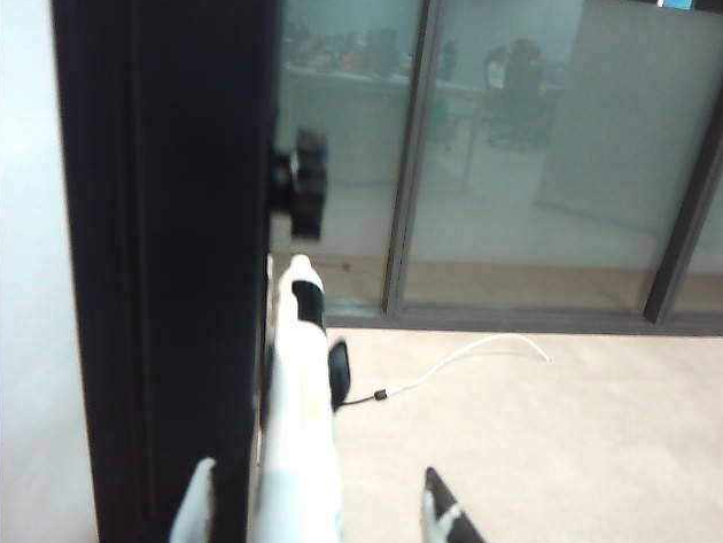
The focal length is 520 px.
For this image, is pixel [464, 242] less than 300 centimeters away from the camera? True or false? True
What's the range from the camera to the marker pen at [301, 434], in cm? Around 10.0 centimeters.
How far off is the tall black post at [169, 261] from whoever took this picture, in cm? The tall black post at [169, 261] sits about 8.6 centimeters away.
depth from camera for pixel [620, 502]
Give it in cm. Around 127.2 centimeters.
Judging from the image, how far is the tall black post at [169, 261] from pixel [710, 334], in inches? My estimate is 100.0 inches.
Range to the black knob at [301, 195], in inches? Estimated at 3.6 inches.
